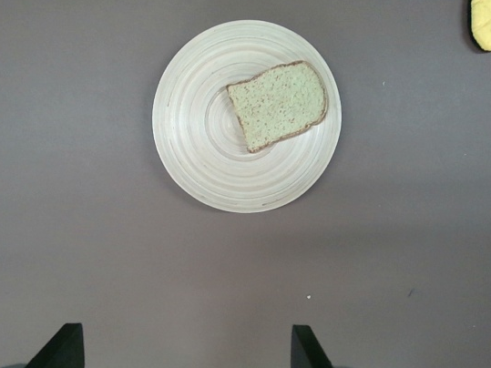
Which is smaller in real life, the bread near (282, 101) or the plate near (205, 158)?
the bread
In camera-relative terms, what left/right, up/down and forward/back movement carries the plate near (205, 158) to the position of the bread near (282, 101)? In centimeters, please.
right by 12.4 centimeters, then up by 8.4 centimeters, then back by 4.3 centimeters
